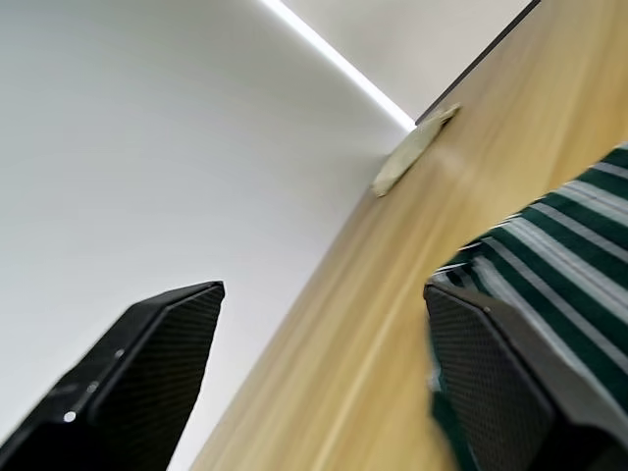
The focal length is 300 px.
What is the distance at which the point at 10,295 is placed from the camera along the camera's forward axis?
0.436 m

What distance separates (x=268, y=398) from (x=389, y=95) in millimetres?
916

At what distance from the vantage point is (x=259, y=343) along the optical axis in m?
0.580

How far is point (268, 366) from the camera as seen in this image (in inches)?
21.70

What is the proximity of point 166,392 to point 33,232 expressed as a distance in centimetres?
58.6

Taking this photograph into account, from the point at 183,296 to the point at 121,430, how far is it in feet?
0.099

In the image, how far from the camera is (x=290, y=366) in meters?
0.497

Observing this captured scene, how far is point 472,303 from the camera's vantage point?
2.86 inches

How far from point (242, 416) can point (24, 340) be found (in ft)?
1.147

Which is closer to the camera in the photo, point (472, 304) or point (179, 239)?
point (472, 304)

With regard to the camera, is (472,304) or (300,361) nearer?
(472,304)

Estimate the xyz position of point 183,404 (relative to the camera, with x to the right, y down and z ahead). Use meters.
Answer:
(-0.033, 0.037, 0.073)

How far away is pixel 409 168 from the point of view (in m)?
0.672

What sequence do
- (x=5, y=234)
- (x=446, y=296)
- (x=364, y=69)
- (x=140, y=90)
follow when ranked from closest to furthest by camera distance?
(x=446, y=296), (x=5, y=234), (x=140, y=90), (x=364, y=69)

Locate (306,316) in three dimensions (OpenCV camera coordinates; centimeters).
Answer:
(-2.6, 12.5, 59.4)

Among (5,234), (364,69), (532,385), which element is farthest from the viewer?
(364,69)

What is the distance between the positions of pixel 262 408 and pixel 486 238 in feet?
1.383

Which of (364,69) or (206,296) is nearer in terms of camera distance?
(206,296)

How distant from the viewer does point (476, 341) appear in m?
0.069

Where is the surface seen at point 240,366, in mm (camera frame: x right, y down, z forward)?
(-147, 209, 554)

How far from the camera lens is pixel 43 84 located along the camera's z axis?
529 mm

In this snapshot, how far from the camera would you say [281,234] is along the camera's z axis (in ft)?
2.151

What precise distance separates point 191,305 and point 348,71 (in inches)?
38.00
